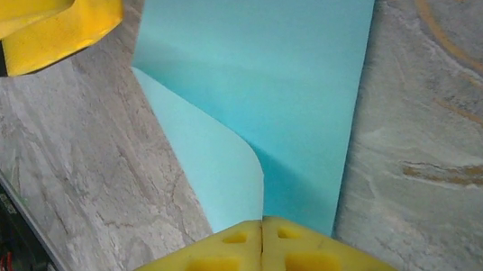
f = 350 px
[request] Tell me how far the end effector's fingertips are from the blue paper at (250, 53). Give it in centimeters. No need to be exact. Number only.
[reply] 7
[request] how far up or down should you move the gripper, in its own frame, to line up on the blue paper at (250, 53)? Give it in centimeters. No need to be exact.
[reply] up 3
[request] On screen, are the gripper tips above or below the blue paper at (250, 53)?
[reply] below
